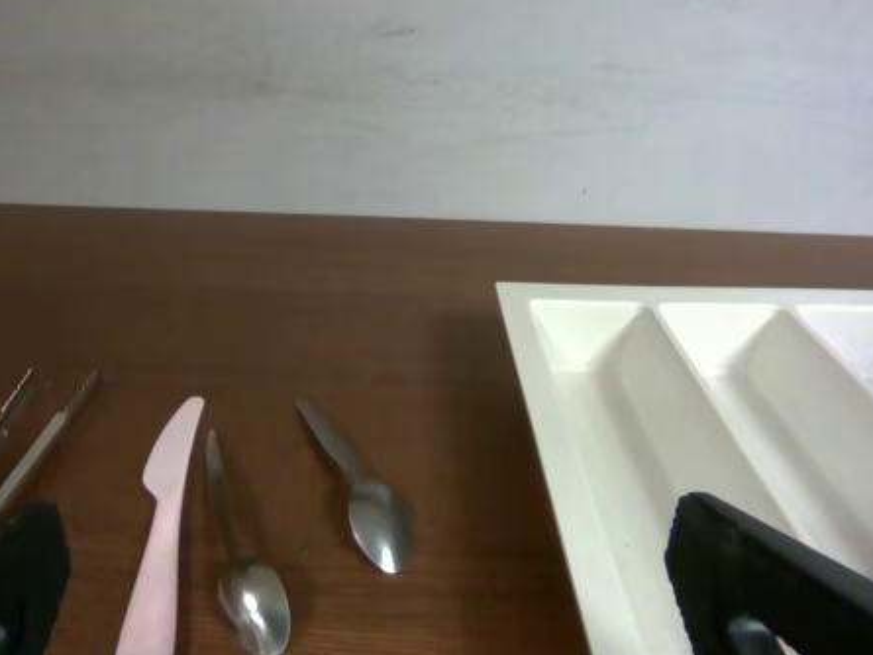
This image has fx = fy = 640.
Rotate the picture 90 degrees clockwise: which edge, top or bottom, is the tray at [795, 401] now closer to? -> Bottom
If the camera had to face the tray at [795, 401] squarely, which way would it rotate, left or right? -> Right
